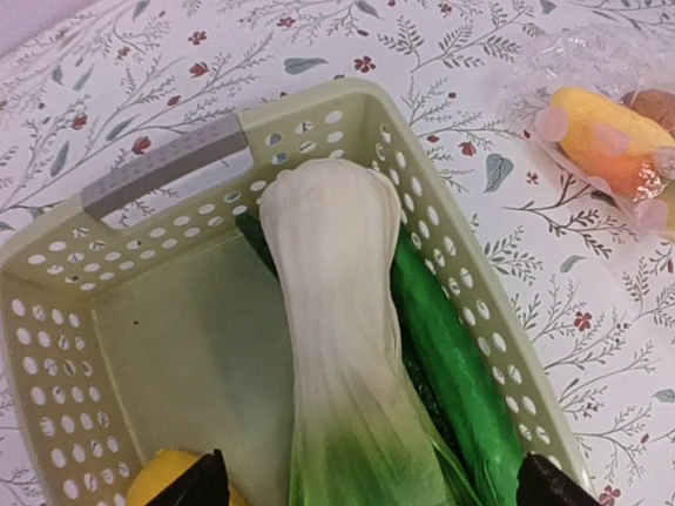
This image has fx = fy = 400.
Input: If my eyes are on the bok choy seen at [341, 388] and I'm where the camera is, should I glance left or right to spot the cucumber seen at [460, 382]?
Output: right
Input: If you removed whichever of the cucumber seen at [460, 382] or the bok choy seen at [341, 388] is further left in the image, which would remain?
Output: the cucumber
